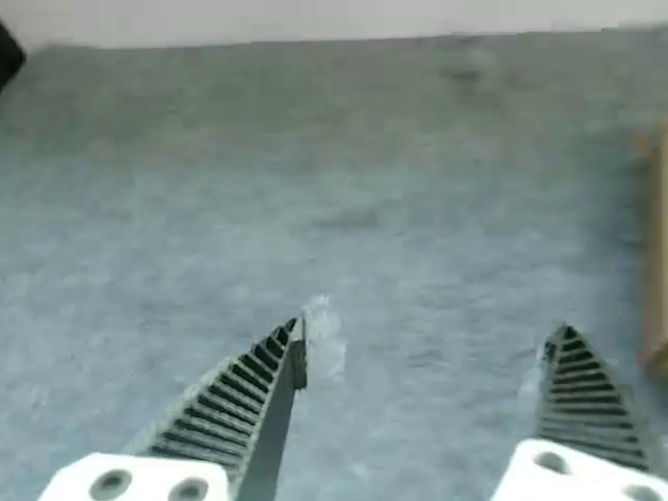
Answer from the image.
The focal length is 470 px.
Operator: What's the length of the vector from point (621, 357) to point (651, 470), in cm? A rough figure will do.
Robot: Roughly 20 cm.
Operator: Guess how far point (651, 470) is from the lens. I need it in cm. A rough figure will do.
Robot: 7 cm from the camera.
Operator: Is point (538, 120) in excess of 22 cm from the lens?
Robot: Yep
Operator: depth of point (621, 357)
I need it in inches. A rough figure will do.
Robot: 10 in, roughly.
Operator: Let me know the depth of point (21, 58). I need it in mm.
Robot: About 501 mm from the camera.
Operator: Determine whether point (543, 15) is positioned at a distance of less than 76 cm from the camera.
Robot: Yep
